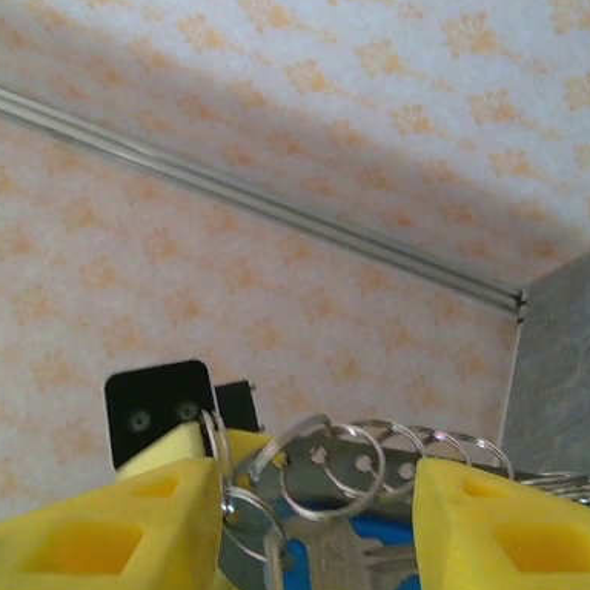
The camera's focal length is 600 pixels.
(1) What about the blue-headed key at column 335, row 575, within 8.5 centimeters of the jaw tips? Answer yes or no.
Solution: yes
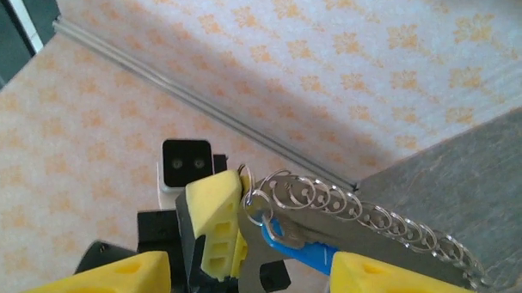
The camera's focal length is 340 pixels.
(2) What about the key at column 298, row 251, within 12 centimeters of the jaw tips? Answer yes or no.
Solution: yes
